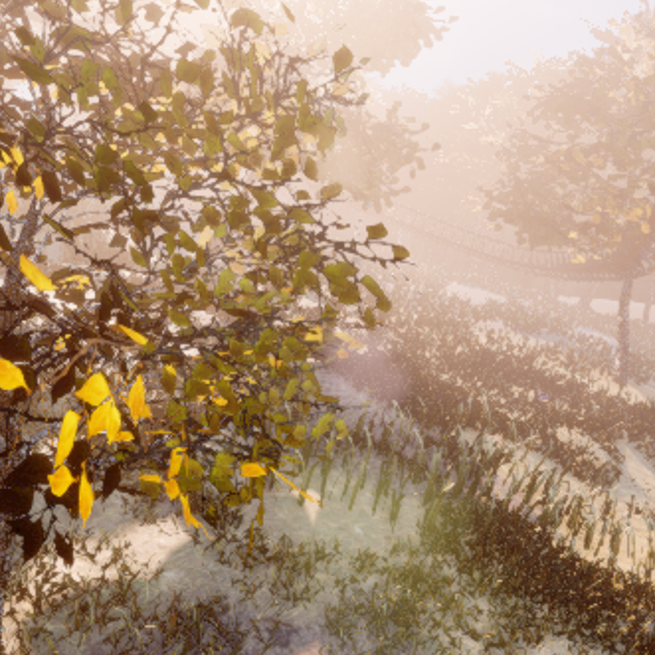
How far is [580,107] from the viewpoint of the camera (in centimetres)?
3327

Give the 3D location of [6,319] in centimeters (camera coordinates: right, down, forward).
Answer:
(-239, -10, 486)

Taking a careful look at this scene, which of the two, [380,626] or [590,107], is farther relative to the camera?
[590,107]

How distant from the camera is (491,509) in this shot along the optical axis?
11998mm

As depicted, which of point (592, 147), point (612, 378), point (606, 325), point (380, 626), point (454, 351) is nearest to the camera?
point (380, 626)

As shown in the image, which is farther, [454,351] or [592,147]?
[592,147]

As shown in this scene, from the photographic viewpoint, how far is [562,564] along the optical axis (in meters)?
11.1

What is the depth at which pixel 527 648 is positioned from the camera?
893 centimetres

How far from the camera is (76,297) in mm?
6957

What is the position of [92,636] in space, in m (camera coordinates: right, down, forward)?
(-2.51, 3.23, 7.39)

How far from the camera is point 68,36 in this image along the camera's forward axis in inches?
140

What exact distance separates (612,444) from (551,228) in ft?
57.1

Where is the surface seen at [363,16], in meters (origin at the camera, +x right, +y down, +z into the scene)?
(1.49, -12.85, 24.52)

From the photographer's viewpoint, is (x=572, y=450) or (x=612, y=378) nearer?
(x=572, y=450)

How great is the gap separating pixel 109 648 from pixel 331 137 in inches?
237

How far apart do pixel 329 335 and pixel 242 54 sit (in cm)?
215

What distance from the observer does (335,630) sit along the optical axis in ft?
26.4

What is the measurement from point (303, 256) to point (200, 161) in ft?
4.00

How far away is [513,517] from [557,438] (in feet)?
29.2

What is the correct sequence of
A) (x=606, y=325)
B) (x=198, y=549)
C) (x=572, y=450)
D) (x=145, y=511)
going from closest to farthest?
(x=198, y=549) < (x=145, y=511) < (x=572, y=450) < (x=606, y=325)

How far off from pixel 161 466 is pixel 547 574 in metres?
8.48

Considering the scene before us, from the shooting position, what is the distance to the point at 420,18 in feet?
86.4

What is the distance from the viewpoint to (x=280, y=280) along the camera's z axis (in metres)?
4.89
